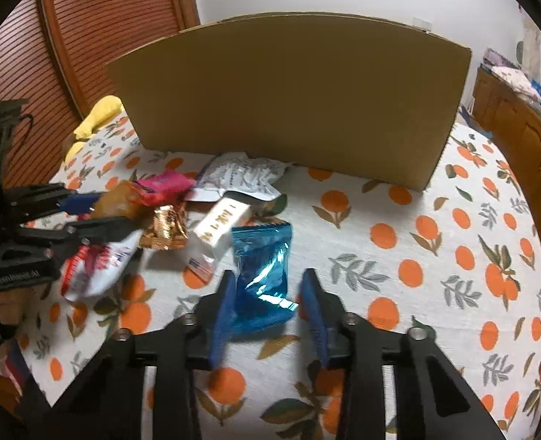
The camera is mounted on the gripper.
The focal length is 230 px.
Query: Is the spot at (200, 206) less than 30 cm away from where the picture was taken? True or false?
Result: True
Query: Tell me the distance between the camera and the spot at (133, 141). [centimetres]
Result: Around 26.7 cm
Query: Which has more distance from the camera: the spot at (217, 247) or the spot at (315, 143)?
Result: The spot at (315, 143)
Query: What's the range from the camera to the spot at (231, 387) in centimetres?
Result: Around 9.5 cm
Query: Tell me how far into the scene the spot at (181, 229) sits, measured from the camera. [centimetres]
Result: Around 13.2 cm
